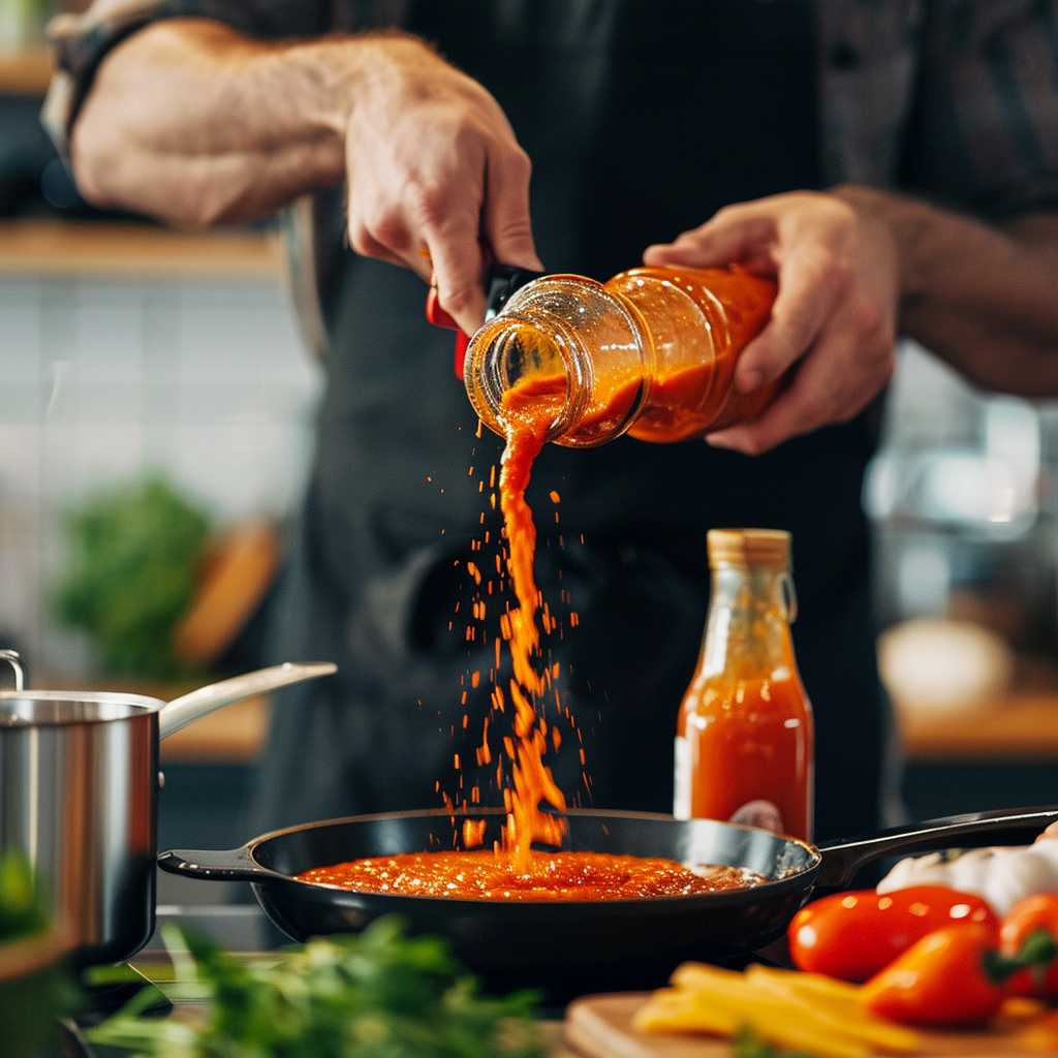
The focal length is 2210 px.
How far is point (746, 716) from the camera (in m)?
1.105
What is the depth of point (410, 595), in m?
1.457
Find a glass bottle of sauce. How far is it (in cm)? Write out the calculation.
Position in the image: (622, 355)
Edge pixels: (464, 375), (761, 328)
Size in pixels = sqrt((761 - 464)^2 + (375 - 328)^2) = 301 px
Real size ≈ 15.2 cm
Distance from the camera = focal length * real size / size in pixels = 2210 * 15.2 / 301 = 111.6 cm
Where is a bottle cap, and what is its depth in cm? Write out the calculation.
Position in the image: (748, 547)
Edge pixels: (707, 545), (789, 548)
Size in pixels = sqrt((789 - 707)^2 + (548 - 545)^2) = 82 px
Real size ≈ 4.2 cm
Distance from the camera = focal length * real size / size in pixels = 2210 * 4.2 / 82 = 113.2 cm
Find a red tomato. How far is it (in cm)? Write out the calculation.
Position in the image: (875, 926)
Edge pixels: (790, 946), (983, 900)
Size in pixels = sqrt((983 - 790)^2 + (946 - 900)^2) = 198 px
Real size ≈ 8.2 cm
Distance from the camera = focal length * real size / size in pixels = 2210 * 8.2 / 198 = 91.5 cm
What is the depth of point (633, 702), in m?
1.461
